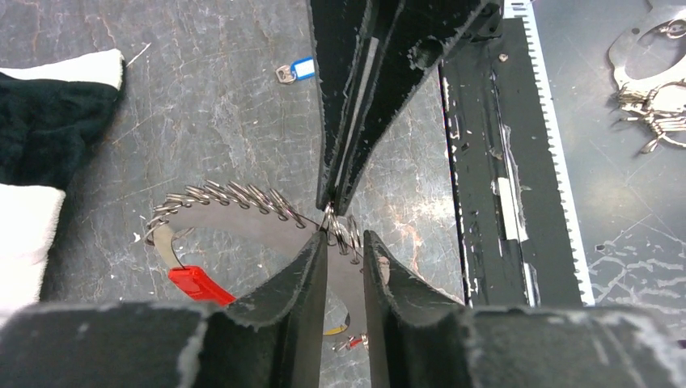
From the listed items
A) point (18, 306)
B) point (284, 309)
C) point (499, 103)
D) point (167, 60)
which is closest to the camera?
point (284, 309)

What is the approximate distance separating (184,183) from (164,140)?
0.062 metres

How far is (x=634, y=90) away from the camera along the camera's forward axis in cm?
41.0

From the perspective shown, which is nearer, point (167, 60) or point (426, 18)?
point (426, 18)

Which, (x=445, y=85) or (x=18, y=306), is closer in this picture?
(x=18, y=306)

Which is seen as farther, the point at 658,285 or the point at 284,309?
the point at 658,285

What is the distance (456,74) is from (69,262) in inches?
19.30

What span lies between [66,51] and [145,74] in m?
0.115

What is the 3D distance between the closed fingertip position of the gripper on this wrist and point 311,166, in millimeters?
259

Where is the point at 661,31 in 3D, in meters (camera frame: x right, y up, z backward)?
(0.394, 0.207, -0.437)

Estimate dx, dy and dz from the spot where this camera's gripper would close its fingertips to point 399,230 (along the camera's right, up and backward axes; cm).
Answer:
(5.6, -2.0, -22.8)

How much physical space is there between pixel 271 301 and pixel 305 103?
1.212 ft

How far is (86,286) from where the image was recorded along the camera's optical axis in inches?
14.39

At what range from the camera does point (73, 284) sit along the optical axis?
36.6 centimetres

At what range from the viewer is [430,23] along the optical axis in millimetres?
88

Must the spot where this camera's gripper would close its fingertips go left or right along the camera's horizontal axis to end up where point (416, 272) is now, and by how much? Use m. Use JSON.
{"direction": "right", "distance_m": 0.072}

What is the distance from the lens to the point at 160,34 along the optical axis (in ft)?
1.487

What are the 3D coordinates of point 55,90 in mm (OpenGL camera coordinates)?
(-301, 107, -355)

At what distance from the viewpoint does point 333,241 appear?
0.146m

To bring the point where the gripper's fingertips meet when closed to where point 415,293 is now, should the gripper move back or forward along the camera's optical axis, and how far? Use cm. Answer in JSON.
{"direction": "back", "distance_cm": 6.5}

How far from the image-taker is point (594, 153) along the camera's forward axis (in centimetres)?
39.7

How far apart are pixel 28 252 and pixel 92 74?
0.694 ft

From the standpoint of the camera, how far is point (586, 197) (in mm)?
382

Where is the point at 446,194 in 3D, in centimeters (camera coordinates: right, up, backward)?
(10.9, 0.1, -38.8)

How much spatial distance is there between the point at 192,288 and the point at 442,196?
284 mm

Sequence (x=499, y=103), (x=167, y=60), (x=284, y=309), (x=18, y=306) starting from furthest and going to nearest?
(x=167, y=60)
(x=499, y=103)
(x=18, y=306)
(x=284, y=309)

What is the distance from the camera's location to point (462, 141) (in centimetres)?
40.5
